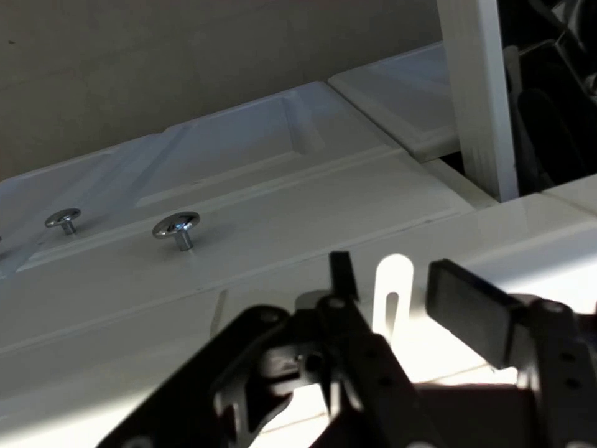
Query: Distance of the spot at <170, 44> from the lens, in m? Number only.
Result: 0.946
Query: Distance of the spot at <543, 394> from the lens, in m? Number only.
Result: 0.080
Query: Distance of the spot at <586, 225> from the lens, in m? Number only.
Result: 0.168
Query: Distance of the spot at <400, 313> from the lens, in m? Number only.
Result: 0.161
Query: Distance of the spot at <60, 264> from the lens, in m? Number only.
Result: 0.341
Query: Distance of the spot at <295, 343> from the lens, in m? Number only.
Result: 0.112
